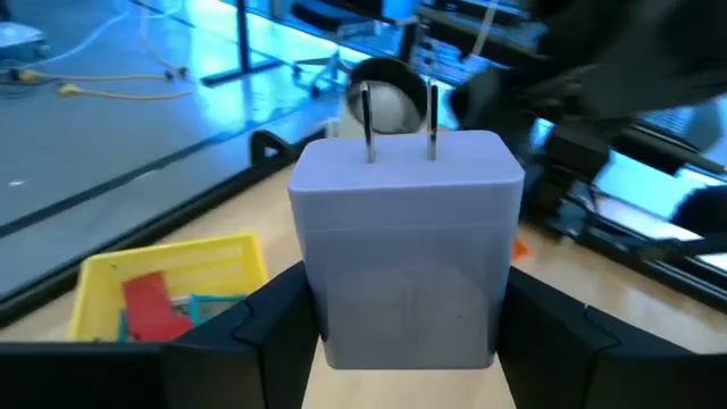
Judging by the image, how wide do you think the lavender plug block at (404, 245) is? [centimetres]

4.4 centimetres.

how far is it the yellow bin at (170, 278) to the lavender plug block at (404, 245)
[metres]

0.367 metres.

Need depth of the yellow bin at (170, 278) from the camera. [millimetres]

372 millimetres.

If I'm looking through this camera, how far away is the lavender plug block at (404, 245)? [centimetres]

7.7 centimetres.

